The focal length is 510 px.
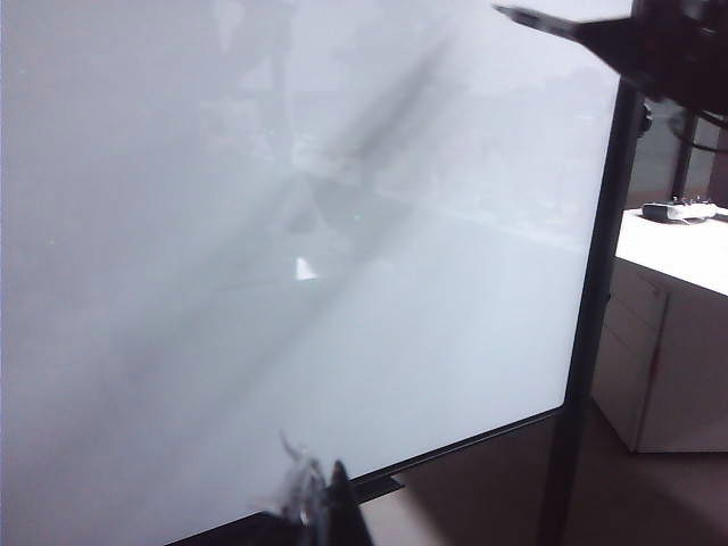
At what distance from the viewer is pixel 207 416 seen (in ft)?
1.694

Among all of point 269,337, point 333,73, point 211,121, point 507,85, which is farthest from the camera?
point 507,85

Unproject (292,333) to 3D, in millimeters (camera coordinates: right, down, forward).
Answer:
(-84, 62, 534)

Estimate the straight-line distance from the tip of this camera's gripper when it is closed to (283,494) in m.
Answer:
0.546

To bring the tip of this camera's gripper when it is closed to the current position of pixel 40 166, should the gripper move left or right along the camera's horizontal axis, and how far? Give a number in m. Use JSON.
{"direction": "left", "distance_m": 0.238}

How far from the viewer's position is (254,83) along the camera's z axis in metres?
0.438

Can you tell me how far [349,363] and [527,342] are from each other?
27.5 cm

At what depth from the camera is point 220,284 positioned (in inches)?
18.93

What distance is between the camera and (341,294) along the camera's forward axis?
54.6 cm

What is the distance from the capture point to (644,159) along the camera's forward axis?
1.777m

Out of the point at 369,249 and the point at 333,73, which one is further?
the point at 369,249

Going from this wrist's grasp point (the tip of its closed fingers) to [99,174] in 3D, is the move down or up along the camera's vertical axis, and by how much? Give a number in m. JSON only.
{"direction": "up", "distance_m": 0.116}

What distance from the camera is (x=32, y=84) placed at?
1.201 feet

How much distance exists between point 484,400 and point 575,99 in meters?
0.402

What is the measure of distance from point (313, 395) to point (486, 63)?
1.316ft

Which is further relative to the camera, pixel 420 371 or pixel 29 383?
pixel 420 371

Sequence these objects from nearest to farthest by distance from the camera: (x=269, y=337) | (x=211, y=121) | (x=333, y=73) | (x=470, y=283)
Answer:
(x=211, y=121) < (x=333, y=73) < (x=269, y=337) < (x=470, y=283)

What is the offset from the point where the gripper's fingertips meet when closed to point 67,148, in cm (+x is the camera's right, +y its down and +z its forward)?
(-22.0, -13.2, 29.5)

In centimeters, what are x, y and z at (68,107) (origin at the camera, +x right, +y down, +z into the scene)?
(-22.4, -12.3, 38.1)

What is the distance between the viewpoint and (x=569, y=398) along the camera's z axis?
2.627 feet

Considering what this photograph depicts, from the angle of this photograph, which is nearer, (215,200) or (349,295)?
(215,200)

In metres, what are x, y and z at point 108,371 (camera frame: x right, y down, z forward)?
(-0.234, 0.086, 0.458)

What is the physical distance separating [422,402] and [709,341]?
1268 millimetres

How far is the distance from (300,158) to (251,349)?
7.66 inches

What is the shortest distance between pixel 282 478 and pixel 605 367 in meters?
1.569

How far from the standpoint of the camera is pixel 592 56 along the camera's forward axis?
2.008ft

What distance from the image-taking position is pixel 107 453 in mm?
480
